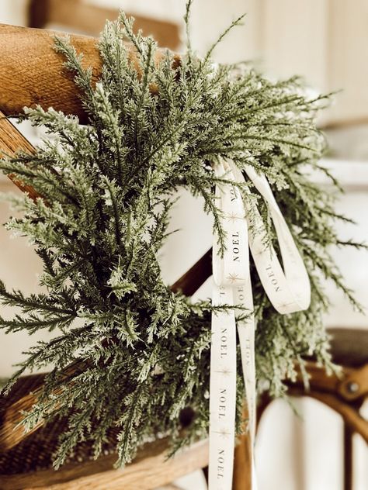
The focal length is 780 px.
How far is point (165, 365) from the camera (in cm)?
68.8
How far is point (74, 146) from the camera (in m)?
0.64
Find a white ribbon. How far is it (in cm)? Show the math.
Location: (239, 294)
Endpoints: (225, 489), (260, 175)
Apparent size = sqrt((260 - 225)^2 + (489 - 175)^2) = 316 px
Actual size: about 28.0 cm
Depth = focal length * actual size / apparent size = 780 * 28.0 / 316 = 69.1 cm
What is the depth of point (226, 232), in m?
0.68
